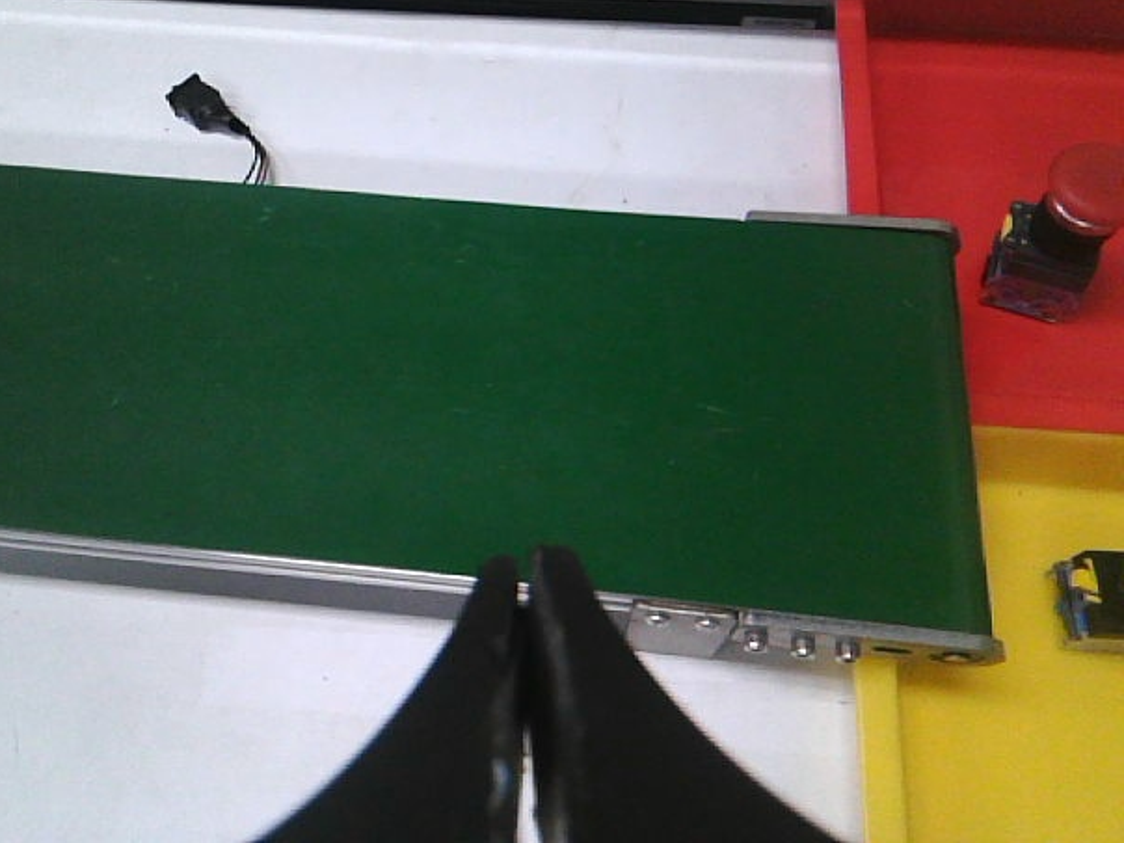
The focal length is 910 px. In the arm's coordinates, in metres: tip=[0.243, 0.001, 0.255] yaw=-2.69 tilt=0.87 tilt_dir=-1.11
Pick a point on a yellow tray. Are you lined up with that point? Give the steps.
Yellow tray: pixel (992, 732)
Where the gripper would land if it went straight down: (558, 776)
Offset right in the picture ≈ 0.155 m
Offset up in the picture ≈ 0.018 m
Picture right, in the arm's axes = (cos(yaw), sin(yaw)) = (cos(-2.69), sin(-2.69)) = (-0.900, -0.436)
Picture up, in the arm's axes = (-sin(yaw), cos(yaw)) = (0.436, -0.900)
Move = offset right × picture right + offset up × picture up = 0.155 × (-0.900, -0.436) + 0.018 × (0.436, -0.900) = (-0.132, -0.084) m
Goal = tip + move = (0.243, 0.001) + (-0.132, -0.084) = (0.111, -0.083) m
Length of the move = √((-0.132)² + (-0.084)²) = 0.156 m
Lined up (within 0.02 m)? 0.156 ≥ 0.02, so no
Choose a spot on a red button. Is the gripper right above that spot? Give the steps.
Red button: pixel (1056, 229)
Where the gripper would land if it went straight down: (558, 776)
Offset right in the picture ≈ 0.199 m
Offset up in the picture ≈ 0.192 m
Picture right, in the arm's axes = (cos(yaw), sin(yaw)) = (cos(-2.69), sin(-2.69)) = (-0.900, -0.436)
Picture up, in the arm's axes = (-sin(yaw), cos(yaw)) = (0.436, -0.900)
Move = offset right × picture right + offset up × picture up = 0.199 × (-0.900, -0.436) + 0.192 × (0.436, -0.900) = (-0.095, -0.260) m
Goal = tip + move = (0.243, 0.001) + (-0.095, -0.260) = (0.148, -0.259) m
Length of the move = √((-0.095)² + (-0.260)²) = 0.277 m
Lined up (within 0.02 m)? 0.277 ≥ 0.02, so no
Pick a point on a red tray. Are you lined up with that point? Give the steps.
Red tray: pixel (938, 134)
Where the gripper would land if it went straight down: (558, 776)
Offset right in the picture ≈ 0.194 m
Offset up in the picture ≈ 0.289 m
Picture right, in the arm's axes = (cos(yaw), sin(yaw)) = (cos(-2.69), sin(-2.69)) = (-0.900, -0.436)
Picture up, in the arm's axes = (-sin(yaw), cos(yaw)) = (0.436, -0.900)
Move = offset right × picture right + offset up × picture up = 0.194 × (-0.900, -0.436) + 0.289 × (0.436, -0.900) = (-0.049, -0.345) m
Goal = tip + move = (0.243, 0.001) + (-0.049, -0.345) = (0.194, -0.344) m
Length of the move = √((-0.049)² + (-0.345)²) = 0.348 m
Lined up (within 0.02 m)? 0.348 ≥ 0.02, so no
